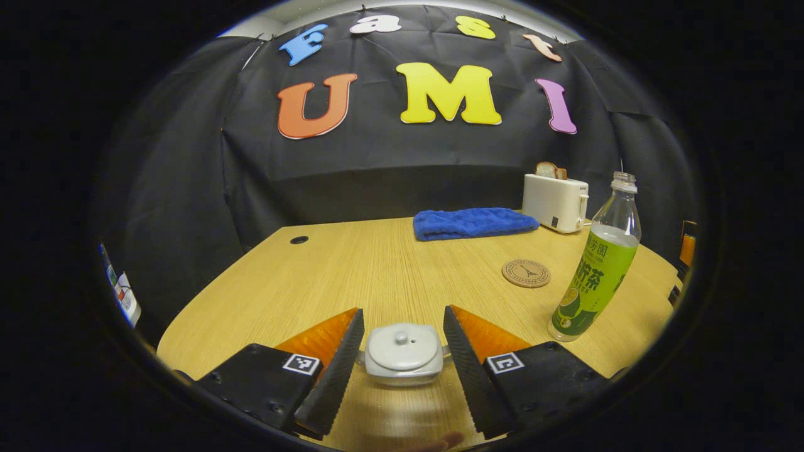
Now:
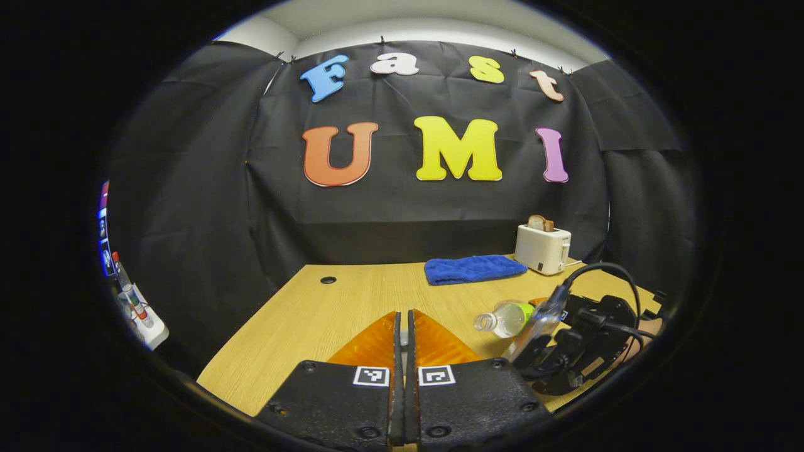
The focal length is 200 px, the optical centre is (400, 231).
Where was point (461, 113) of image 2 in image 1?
[449, 60]
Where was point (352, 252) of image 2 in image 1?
[331, 209]
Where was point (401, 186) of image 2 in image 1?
[383, 131]
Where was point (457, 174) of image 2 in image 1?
[449, 117]
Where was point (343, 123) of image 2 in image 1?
[319, 78]
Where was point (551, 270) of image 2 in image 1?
[568, 228]
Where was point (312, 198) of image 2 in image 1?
[285, 153]
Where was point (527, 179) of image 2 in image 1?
[531, 126]
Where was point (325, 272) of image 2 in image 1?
[298, 232]
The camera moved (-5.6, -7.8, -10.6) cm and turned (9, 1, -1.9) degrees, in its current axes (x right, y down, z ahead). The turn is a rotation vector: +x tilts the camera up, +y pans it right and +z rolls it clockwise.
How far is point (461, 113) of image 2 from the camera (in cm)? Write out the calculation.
Match in image 1: (449, 60)
Lens distortion: too large to triangulate
Depth ≈ 66.1 cm
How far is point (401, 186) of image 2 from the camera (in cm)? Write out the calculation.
Match in image 1: (383, 131)
Lens distortion: too large to triangulate
Depth ≈ 69.6 cm
